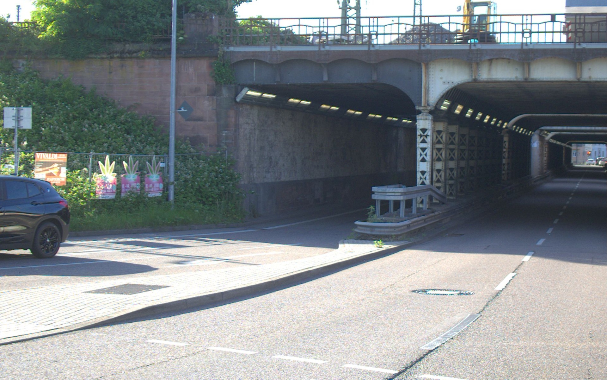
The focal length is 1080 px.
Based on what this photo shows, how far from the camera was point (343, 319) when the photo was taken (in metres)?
12.0

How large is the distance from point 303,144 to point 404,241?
16002 mm

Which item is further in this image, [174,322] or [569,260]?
[569,260]

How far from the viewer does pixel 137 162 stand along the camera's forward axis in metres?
33.0

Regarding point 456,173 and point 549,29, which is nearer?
point 549,29

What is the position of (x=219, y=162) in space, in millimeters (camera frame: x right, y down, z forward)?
(-2596, -746, 34212)

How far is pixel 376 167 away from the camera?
55.5 m

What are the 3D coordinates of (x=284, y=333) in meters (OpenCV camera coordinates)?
(-0.16, 1.44, 10.68)

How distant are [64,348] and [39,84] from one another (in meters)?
27.2

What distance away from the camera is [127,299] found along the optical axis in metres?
12.3

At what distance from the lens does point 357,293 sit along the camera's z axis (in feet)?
48.6

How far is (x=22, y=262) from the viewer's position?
19284 millimetres

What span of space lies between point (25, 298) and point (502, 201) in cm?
4061

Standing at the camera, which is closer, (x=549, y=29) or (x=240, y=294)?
(x=240, y=294)

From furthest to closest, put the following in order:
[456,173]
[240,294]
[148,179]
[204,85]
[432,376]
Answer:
[456,173] > [204,85] > [148,179] > [240,294] > [432,376]

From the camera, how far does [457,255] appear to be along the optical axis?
22924mm

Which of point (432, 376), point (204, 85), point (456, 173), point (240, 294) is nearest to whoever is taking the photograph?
point (432, 376)

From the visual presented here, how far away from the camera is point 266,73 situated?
35.5 m

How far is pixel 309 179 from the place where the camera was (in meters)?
43.1

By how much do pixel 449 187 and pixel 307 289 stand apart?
73.7 feet

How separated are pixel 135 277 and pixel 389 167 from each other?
1700 inches

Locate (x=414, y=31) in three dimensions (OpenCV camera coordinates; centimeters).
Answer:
(351, -473, 3349)

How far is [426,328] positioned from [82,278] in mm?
6560
